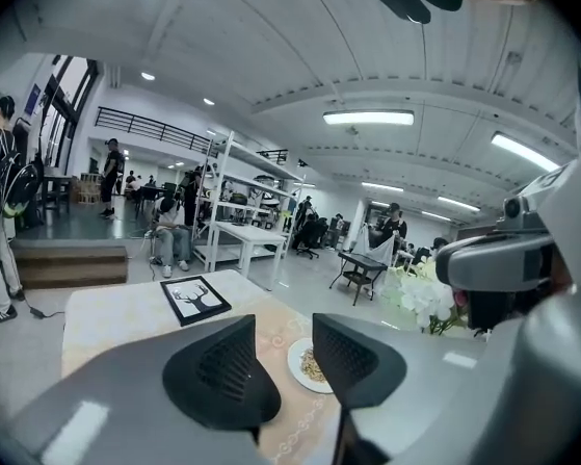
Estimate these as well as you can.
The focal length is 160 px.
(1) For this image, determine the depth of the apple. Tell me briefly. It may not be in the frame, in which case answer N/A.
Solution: N/A
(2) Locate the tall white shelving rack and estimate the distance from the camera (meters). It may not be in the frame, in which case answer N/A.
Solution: (215,200), 1.91 meters
